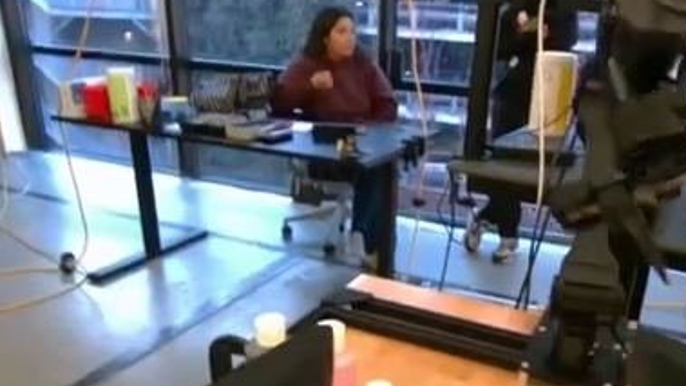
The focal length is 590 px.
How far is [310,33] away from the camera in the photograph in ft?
10.489

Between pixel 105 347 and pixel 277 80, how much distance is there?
1532 millimetres

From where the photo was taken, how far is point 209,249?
336.9cm

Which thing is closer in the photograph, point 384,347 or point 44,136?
point 384,347

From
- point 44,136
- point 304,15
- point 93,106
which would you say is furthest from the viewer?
point 44,136

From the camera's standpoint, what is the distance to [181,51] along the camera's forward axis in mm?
4388

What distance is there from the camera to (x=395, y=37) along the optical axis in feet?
12.045

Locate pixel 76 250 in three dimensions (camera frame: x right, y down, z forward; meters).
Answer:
(-1.382, 0.315, 3.275)

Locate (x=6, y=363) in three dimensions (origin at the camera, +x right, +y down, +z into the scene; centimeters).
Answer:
(-123.1, 63.5, 228.7)

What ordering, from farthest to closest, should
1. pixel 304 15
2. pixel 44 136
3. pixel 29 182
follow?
pixel 44 136 > pixel 29 182 > pixel 304 15

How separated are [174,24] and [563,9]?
139.81 inches

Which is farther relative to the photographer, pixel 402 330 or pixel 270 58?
pixel 270 58

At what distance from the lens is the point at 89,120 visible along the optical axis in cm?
265.4

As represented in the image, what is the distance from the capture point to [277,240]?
3.498 metres

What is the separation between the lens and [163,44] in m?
4.404

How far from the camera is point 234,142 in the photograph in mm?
2344

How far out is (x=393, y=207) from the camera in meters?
2.475

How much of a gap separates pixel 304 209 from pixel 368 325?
3024 mm

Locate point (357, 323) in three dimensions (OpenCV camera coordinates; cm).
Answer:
(2.3, 19.4, 86.4)

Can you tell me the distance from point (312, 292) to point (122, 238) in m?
1.216

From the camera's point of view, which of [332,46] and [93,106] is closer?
[93,106]

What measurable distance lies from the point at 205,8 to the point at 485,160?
3.390 meters

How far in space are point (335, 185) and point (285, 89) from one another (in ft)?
2.448
